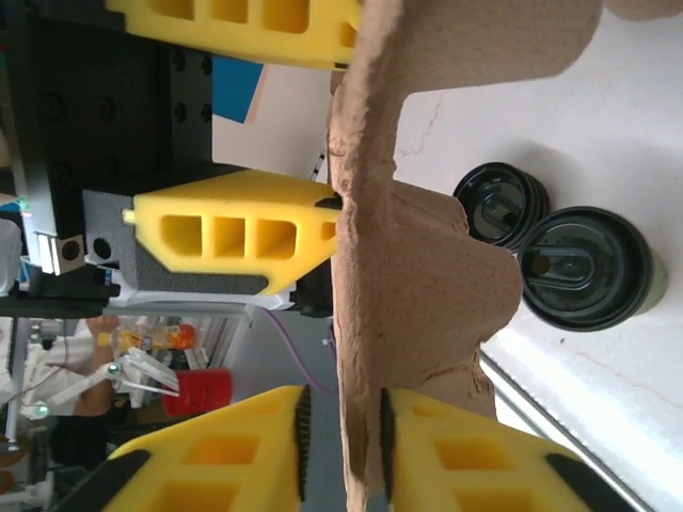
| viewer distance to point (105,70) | 11 centimetres. |
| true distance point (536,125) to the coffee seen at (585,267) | 22 centimetres. |
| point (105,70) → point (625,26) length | 46 centimetres. |
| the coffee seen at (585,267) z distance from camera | 28 centimetres. |
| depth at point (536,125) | 44 centimetres. |
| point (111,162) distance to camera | 12 centimetres. |
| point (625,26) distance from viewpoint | 39 centimetres. |
